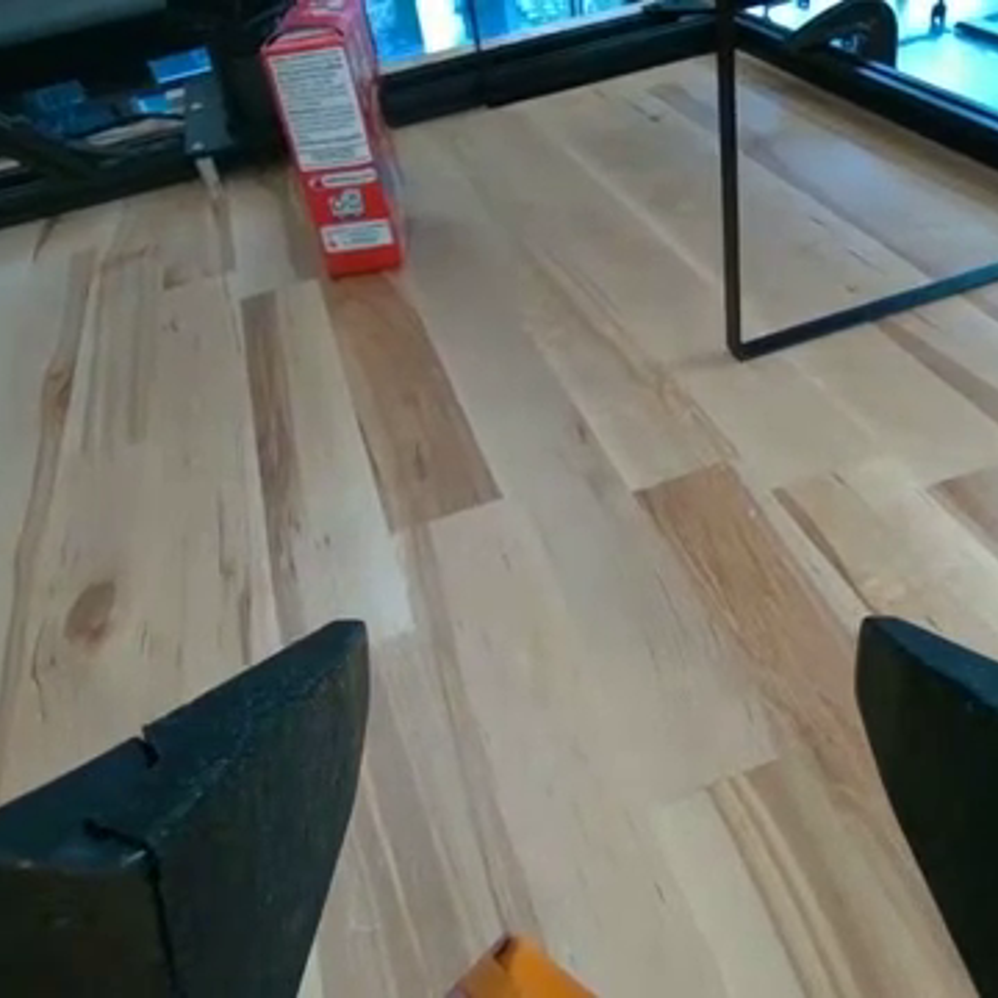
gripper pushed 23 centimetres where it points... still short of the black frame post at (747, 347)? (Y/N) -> Y.
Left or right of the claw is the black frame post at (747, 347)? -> Right, judging by the image.
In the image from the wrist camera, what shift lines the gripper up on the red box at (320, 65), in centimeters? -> Adjust 11.5 centimetres left and 9.9 centimetres up.
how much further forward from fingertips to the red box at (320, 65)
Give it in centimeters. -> About 37.3 centimetres.
